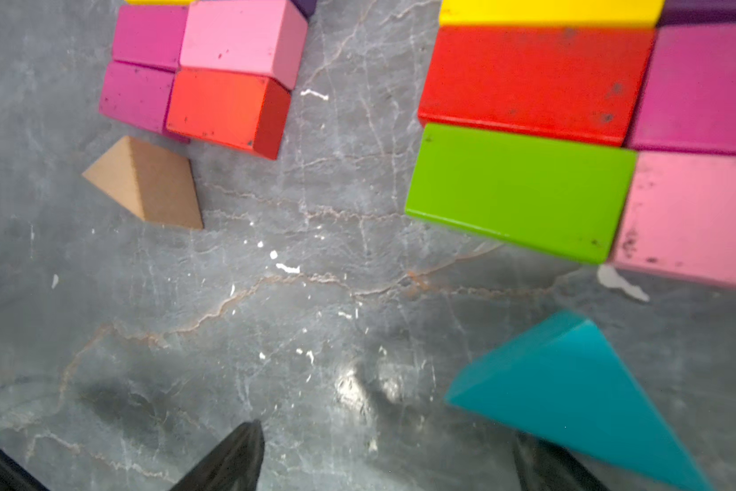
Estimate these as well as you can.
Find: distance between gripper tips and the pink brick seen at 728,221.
approximately 104 mm
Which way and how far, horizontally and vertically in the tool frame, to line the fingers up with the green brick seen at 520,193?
38 mm right and 66 mm up
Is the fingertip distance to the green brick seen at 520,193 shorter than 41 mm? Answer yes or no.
no
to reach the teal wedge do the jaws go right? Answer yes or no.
yes
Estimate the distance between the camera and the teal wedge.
approximately 70 mm
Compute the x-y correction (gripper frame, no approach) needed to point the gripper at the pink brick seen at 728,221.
81 mm right and 64 mm up
